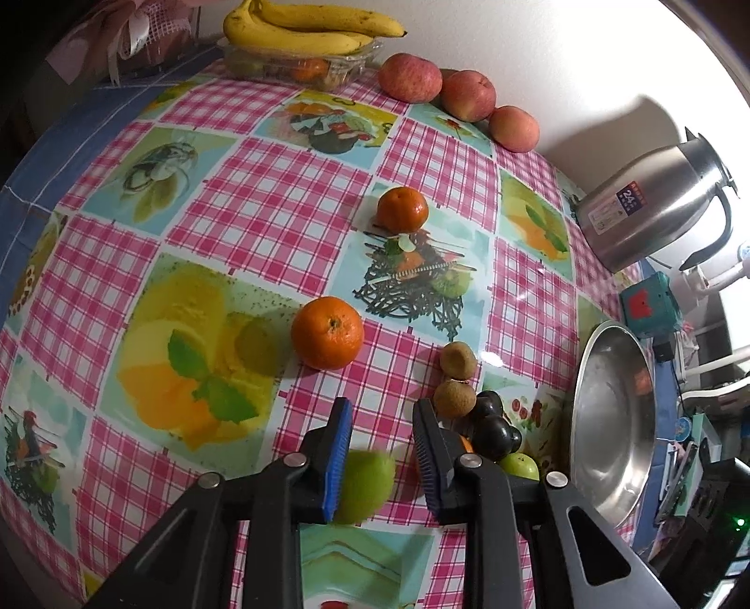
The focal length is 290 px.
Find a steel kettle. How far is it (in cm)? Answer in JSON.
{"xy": [618, 231], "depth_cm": 27.4}
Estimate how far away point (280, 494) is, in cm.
6.0
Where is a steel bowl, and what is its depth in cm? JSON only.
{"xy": [613, 417], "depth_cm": 24.8}
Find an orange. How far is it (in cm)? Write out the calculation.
Location: (326, 328)
Opposite edges: (290, 333), (363, 333)
Size in the image = 363 - 290 = 73 px
Physical size: about 3.9 cm
Distance from the camera = focal length * physical size / size in the image = 290 * 3.9 / 73 = 15.5 cm
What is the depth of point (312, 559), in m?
0.130
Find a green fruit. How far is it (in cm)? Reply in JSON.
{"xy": [360, 487], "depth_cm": 12.8}
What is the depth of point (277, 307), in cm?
17.0
